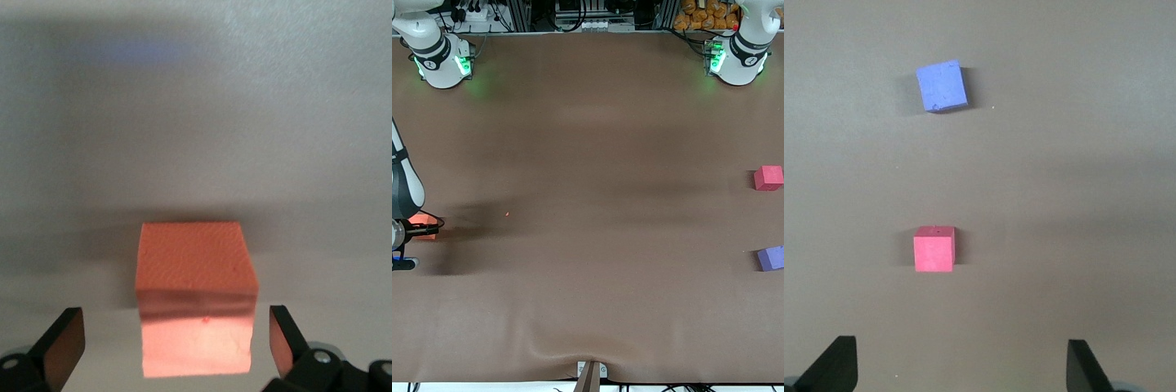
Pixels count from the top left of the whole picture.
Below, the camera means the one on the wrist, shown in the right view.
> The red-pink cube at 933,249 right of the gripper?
no
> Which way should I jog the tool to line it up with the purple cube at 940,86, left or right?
left
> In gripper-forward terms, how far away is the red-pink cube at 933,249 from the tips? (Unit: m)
around 0.401 meters
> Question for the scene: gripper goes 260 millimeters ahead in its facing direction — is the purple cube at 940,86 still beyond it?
yes
